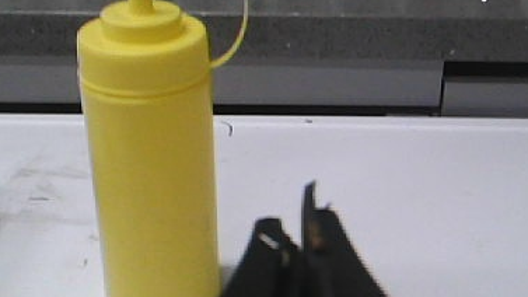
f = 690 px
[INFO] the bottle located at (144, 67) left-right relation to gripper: left
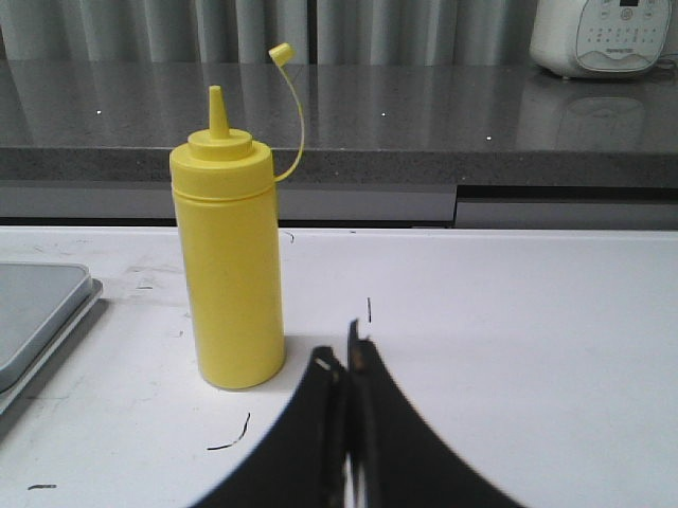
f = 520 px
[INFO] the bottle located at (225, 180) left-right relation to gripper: left
